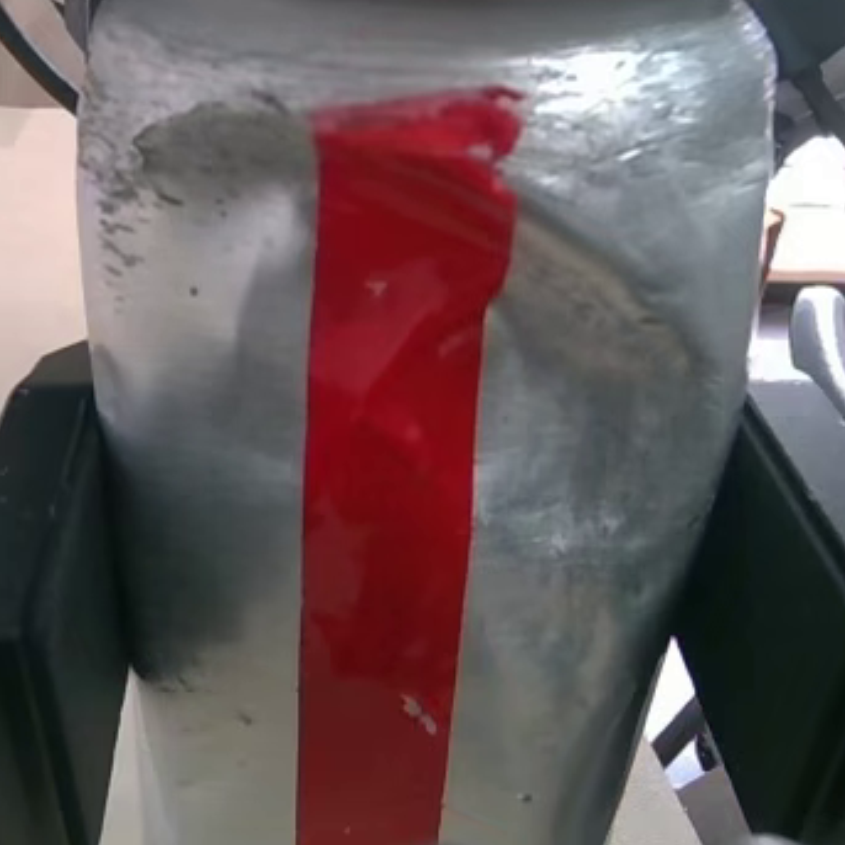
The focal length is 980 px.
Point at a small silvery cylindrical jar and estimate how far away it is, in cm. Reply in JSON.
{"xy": [434, 25], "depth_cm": 5.8}
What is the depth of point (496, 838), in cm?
8.1
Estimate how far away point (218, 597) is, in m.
0.072
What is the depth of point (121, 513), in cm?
7.5
